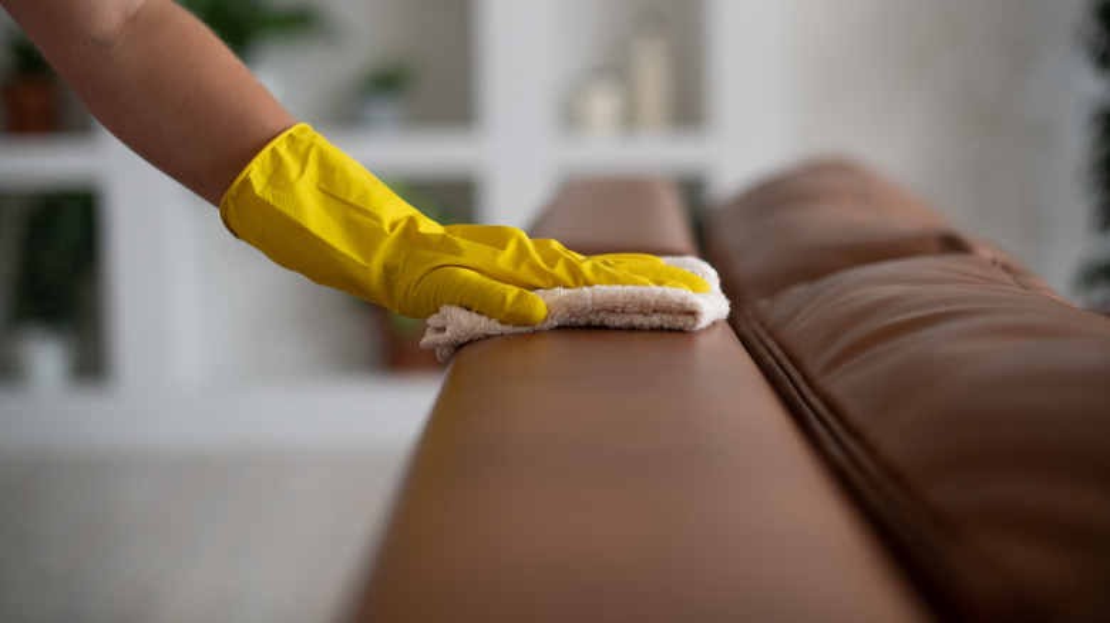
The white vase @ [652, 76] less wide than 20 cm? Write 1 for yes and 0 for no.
1
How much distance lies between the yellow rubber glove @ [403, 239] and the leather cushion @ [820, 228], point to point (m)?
About 0.308 m.
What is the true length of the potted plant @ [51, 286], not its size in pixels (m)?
close to 0.340 m
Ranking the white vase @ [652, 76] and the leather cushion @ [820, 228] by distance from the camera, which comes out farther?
Farther: the white vase
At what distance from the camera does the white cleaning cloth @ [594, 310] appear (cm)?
About 84.6 cm.
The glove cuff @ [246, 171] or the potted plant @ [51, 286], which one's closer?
That would be the glove cuff.
